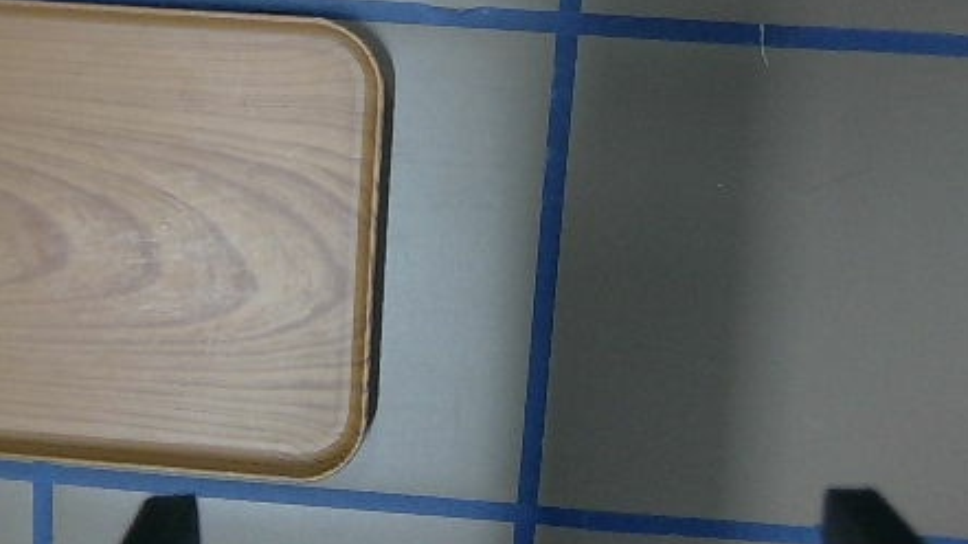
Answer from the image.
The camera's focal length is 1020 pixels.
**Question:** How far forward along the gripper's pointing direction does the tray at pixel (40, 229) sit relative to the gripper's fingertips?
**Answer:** 330 mm

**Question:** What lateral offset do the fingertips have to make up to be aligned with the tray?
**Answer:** left by 198 mm

